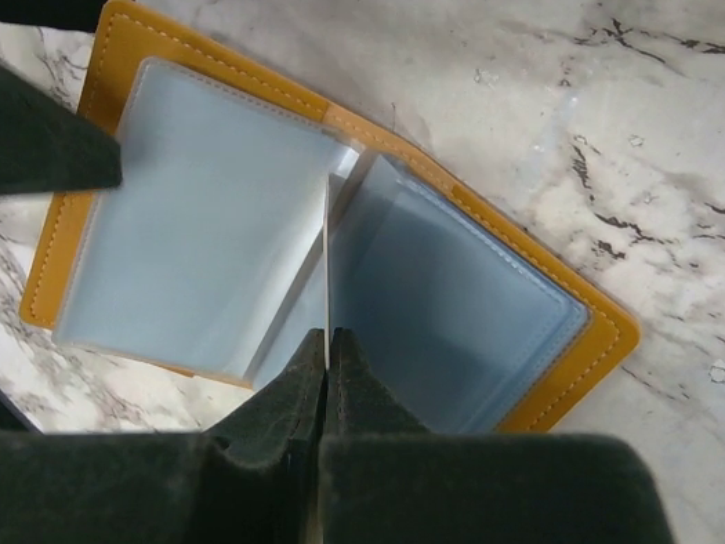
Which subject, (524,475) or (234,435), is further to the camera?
(234,435)

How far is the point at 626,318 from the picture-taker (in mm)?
128

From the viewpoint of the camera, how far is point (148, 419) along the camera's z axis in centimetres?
24.0

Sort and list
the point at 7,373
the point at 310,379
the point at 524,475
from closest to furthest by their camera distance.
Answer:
the point at 524,475, the point at 310,379, the point at 7,373

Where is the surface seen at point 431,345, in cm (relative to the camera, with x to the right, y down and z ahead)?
(1.9, 2.0, 14.8)

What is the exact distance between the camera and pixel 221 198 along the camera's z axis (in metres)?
0.14

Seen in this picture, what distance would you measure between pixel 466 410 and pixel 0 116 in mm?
128

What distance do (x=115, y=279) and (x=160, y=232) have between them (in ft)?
0.06

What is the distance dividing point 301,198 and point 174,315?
51 millimetres

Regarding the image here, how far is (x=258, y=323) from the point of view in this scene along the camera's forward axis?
170 mm

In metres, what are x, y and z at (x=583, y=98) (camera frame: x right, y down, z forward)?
(0.052, -0.041, 0.127)

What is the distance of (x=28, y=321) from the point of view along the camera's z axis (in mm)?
162

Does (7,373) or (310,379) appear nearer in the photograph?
(310,379)

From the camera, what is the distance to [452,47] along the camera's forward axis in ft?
0.46

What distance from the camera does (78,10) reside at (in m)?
0.15

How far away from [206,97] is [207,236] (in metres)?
0.04

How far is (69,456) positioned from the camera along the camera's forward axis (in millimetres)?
33

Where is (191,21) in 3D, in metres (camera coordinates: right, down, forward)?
(-0.058, -0.085, 0.181)

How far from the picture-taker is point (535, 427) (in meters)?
0.14

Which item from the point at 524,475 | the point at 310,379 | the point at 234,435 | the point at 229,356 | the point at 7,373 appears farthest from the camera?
the point at 7,373

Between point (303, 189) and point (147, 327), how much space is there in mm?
62

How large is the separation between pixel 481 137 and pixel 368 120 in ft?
0.11

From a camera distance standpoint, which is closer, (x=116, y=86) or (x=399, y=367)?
(x=116, y=86)
